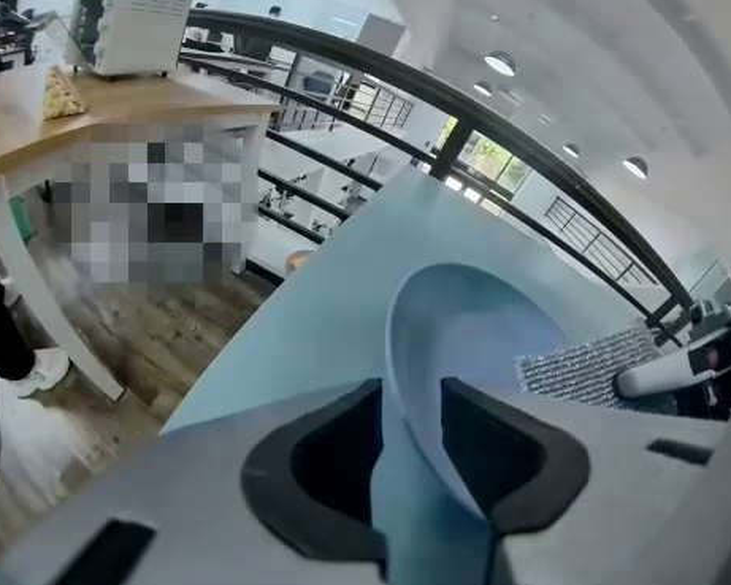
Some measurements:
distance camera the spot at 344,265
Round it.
I'd say 0.24 m.
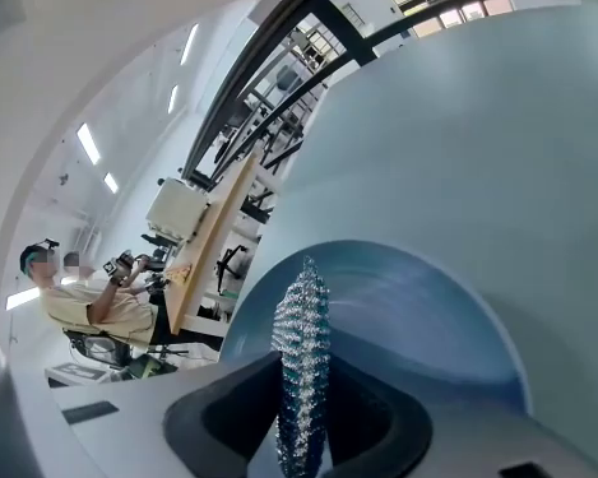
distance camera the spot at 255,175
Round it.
I'd say 0.85 m.
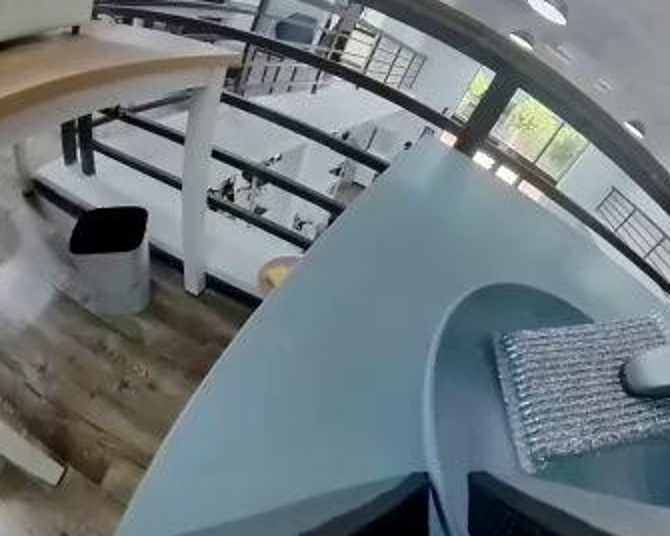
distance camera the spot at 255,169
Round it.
I'd say 0.99 m.
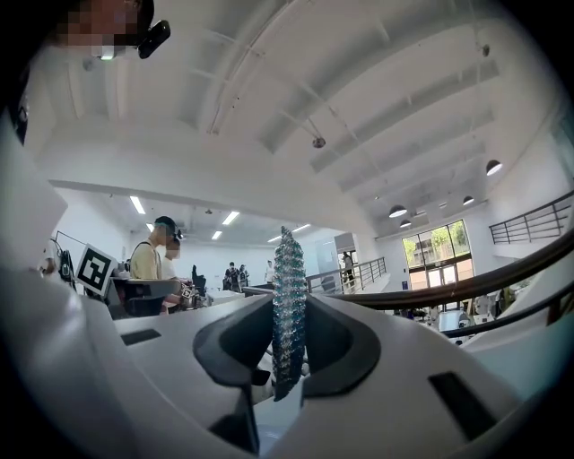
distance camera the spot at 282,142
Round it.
I'd say 2.52 m.
